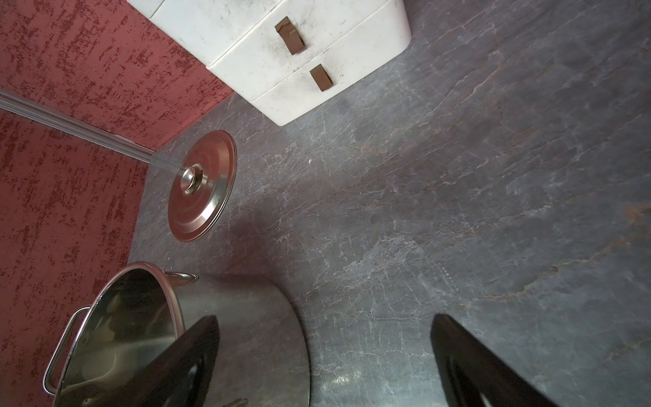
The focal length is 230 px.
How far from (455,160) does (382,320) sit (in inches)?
7.50

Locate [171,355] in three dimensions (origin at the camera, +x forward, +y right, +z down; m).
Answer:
(0.072, -0.047, 0.046)

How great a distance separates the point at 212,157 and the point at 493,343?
57.3 cm

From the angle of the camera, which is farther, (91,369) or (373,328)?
(91,369)

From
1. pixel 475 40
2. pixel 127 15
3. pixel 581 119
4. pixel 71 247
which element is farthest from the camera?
pixel 71 247

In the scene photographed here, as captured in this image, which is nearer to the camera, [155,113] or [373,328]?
[373,328]

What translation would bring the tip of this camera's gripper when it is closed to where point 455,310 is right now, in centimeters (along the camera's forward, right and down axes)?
(13.2, 13.3, 5.3)

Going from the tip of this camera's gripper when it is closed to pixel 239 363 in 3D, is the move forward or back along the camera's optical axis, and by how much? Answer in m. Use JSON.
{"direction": "forward", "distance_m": 0.106}

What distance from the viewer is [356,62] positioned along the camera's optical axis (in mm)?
345

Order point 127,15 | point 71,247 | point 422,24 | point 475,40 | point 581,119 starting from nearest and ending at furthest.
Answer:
1. point 581,119
2. point 475,40
3. point 422,24
4. point 127,15
5. point 71,247

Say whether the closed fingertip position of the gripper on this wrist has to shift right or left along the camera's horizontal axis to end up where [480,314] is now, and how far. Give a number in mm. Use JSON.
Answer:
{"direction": "right", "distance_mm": 150}

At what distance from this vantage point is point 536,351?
191 mm

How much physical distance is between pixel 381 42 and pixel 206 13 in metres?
0.227

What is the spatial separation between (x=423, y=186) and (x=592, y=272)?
0.150 meters

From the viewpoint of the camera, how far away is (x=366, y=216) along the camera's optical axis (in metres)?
0.304

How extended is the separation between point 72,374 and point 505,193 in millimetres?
531

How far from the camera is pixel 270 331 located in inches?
9.84

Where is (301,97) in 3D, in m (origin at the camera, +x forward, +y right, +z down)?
(0.389, -0.034, -0.161)

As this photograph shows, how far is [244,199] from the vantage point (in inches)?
17.78

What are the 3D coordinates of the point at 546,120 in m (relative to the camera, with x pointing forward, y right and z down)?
(0.228, 0.225, -0.073)

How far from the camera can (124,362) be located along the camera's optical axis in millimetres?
319

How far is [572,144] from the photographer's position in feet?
0.699

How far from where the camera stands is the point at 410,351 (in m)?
0.238

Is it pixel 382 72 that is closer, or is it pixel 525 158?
pixel 525 158

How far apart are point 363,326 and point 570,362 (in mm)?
172

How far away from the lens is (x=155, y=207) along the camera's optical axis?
0.665m

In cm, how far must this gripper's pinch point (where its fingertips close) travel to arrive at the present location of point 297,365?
21.7
